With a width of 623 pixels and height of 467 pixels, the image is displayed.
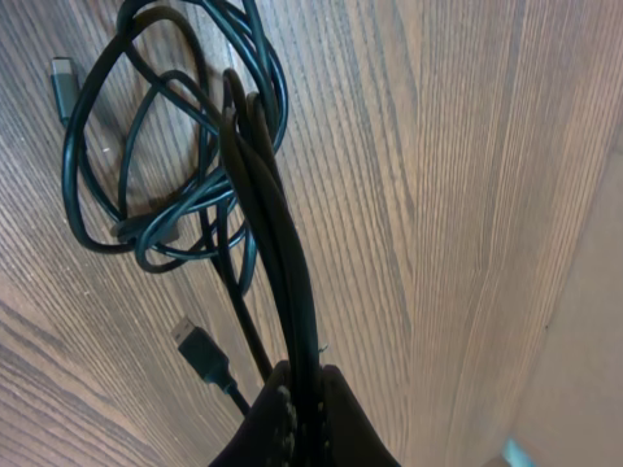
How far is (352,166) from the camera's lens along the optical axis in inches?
12.09

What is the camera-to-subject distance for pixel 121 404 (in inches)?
13.18

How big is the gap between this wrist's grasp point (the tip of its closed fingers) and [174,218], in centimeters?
18.7

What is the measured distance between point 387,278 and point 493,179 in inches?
5.24

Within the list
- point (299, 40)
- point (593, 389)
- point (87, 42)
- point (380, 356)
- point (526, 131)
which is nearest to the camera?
point (87, 42)

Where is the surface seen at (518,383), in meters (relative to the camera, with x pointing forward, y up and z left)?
(0.705, -0.253, -0.350)

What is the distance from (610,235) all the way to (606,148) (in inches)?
4.32

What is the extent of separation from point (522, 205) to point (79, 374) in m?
0.422

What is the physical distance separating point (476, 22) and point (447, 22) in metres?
0.026

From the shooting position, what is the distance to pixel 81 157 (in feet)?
0.728

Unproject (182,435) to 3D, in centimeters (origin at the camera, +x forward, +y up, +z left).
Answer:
(39.0, -18.7, 12.0)

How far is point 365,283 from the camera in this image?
385 mm

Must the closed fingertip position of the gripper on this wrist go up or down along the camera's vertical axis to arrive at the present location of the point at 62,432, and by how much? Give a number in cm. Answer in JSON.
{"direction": "down", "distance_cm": 12.1}

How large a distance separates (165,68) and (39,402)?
252 millimetres

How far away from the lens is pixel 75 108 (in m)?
0.205

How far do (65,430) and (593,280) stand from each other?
0.595m

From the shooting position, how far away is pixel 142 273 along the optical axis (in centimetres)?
27.9

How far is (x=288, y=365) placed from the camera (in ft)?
0.284

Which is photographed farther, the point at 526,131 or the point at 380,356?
the point at 380,356

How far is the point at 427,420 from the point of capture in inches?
24.51

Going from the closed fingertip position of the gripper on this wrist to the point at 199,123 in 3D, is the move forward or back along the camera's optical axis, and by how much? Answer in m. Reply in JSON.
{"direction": "forward", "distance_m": 0.142}

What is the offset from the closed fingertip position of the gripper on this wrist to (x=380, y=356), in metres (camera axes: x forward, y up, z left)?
(0.372, -0.102, -0.077)

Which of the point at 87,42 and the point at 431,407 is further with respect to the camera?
the point at 431,407

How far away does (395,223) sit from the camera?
0.360m

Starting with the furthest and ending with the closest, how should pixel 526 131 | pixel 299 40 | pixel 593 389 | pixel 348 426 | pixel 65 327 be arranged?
pixel 593 389
pixel 526 131
pixel 65 327
pixel 299 40
pixel 348 426

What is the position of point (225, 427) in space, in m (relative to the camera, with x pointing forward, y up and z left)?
(0.413, -0.191, 0.085)

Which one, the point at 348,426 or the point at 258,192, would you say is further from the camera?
the point at 258,192
